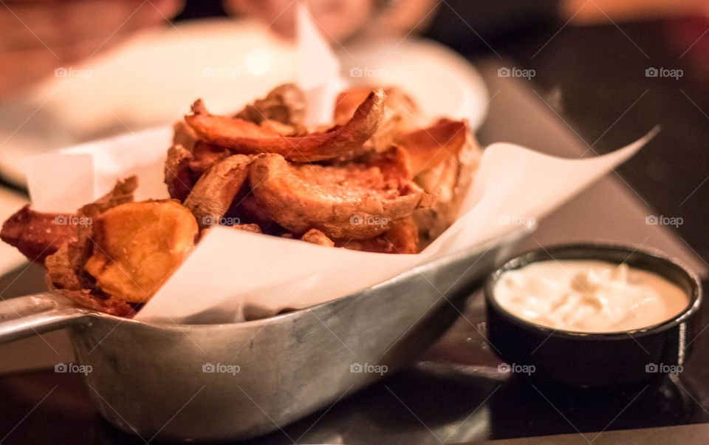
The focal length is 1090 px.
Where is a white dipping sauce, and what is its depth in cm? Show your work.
Location: (588, 296)
Opposite edges: (494, 290), (687, 302)
Size in the image = sqrt((687 - 494)^2 + (302 - 290)^2) = 193 px
Real size ≈ 6.7 cm
Depth = focal length * real size / size in the image = 1090 * 6.7 / 193 = 37.8 cm
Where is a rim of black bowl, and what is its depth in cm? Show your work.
Location: (600, 257)
Opposite edges: (486, 281), (700, 287)
Size in the image = sqrt((700 - 486)^2 + (287 - 281)^2) = 214 px
Real size ≈ 7.6 cm
Depth = focal length * real size / size in the image = 1090 * 7.6 / 214 = 38.7 cm
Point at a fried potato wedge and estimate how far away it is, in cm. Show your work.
Location: (292, 145)
Opposite edges: (199, 134), (375, 130)
Size in the image = sqrt((375 - 199)^2 + (134 - 130)^2) = 176 px
Real size ≈ 5.7 cm
Depth = focal length * real size / size in the image = 1090 * 5.7 / 176 = 35.3 cm
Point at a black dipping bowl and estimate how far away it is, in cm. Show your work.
Location: (594, 346)
Opposite edges: (487, 337), (696, 321)
Size in the image = sqrt((696 - 487)^2 + (337 - 321)^2) = 210 px
Real size ≈ 6.8 cm
Depth = focal length * real size / size in the image = 1090 * 6.8 / 210 = 35.3 cm
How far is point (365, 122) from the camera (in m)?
0.350
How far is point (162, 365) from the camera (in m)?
0.327
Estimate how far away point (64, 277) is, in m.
0.340
